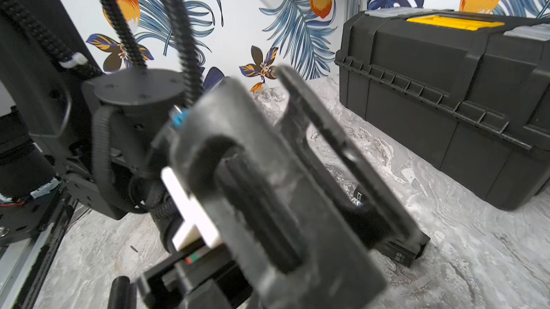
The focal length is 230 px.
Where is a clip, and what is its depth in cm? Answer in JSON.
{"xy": [405, 252], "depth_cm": 24.8}
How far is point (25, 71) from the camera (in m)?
0.160
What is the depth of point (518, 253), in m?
0.264
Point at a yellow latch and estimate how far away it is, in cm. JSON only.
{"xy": [455, 23], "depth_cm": 34.3}
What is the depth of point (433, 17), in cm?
39.9
